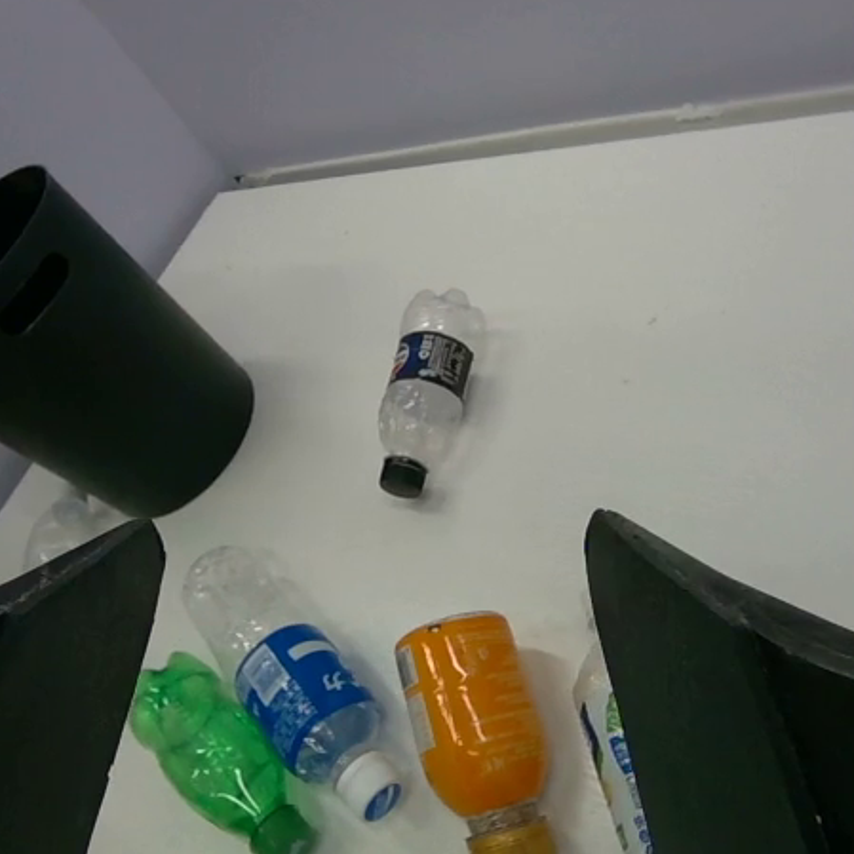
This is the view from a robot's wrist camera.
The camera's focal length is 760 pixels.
**the blue label at [286, 681] less than 66 cm from the end effector fingertips
Return a boolean.**
True

**How far across, left or right, is the black cap at [404, 478] from the jaws? Tell me briefly.**
1.0 cm to the right, approximately.

